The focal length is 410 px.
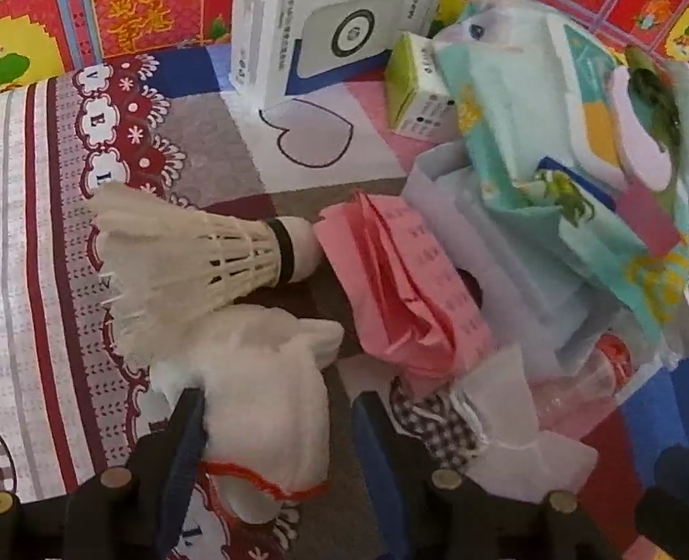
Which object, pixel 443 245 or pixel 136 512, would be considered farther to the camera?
pixel 443 245

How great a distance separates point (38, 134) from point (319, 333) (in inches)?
7.04

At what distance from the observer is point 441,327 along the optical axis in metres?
0.13

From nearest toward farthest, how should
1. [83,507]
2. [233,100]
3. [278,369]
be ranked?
1. [83,507]
2. [278,369]
3. [233,100]

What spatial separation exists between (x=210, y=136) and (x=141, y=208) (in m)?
0.09

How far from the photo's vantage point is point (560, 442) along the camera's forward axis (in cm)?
13.5

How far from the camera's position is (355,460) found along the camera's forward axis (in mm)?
140

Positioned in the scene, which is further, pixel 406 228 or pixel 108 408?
pixel 406 228

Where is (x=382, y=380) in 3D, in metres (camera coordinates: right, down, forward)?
(0.015, 0.039, 0.156)

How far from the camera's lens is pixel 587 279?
15.9 centimetres

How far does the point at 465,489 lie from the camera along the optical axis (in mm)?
75

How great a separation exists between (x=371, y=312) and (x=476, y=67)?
0.12 m

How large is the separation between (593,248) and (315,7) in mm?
155

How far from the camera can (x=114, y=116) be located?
17.3 cm

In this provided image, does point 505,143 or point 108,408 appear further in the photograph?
point 505,143

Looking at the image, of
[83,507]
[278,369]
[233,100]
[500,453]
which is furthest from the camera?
[233,100]

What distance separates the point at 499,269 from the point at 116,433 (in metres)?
0.17

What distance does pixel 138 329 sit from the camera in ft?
0.34

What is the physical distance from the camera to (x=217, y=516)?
0.12 m

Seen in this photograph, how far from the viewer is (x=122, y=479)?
0.221 ft

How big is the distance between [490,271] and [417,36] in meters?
0.14

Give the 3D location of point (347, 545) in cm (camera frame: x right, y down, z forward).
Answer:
(0.5, 9.6, 12.6)

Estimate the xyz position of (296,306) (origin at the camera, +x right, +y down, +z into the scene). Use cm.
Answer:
(-1.9, 1.1, 15.9)
